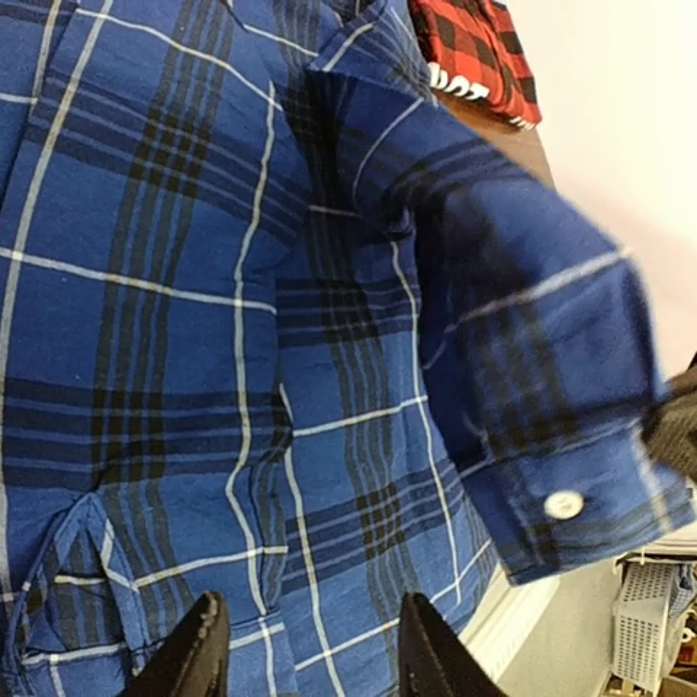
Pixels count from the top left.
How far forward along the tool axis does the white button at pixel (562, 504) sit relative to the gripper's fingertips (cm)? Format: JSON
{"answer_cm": 5.3}
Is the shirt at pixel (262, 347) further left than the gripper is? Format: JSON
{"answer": true}
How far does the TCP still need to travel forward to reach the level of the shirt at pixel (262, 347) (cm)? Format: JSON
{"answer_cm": 15.0}
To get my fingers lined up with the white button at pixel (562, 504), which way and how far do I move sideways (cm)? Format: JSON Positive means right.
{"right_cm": 8.6}
